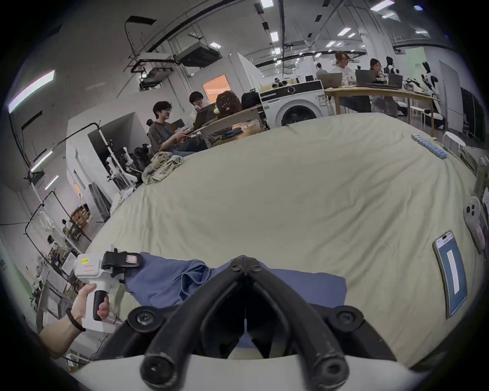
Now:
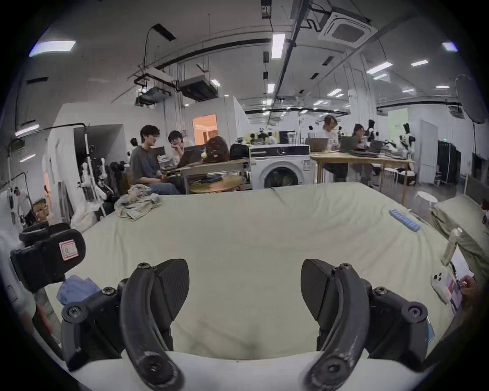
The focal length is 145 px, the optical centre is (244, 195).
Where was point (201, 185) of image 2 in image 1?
[223, 142]
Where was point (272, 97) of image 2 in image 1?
[279, 45]
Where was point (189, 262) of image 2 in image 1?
[202, 194]
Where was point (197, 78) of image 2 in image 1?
[194, 46]
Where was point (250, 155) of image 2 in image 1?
[262, 99]
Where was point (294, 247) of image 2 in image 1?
[302, 165]
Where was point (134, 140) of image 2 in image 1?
[149, 121]
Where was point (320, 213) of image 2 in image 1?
[333, 136]
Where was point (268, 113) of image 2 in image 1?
[280, 62]
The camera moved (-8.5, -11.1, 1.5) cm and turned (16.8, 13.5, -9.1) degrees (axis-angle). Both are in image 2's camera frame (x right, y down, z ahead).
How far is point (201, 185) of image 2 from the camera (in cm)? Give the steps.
Same point in image 1: (223, 142)
Lens distortion: small
Corrected for the turn = (223, 142) rotated by (-16.8, -13.5, 9.1) degrees = (194, 180)
Shift in x = 194 - 201 = -7 px, too small to triangulate
Estimated depth ≈ 185.3 cm
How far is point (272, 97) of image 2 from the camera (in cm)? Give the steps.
Same point in image 1: (279, 45)
Lens distortion: too large to triangulate
Estimated depth ≈ 643.1 cm
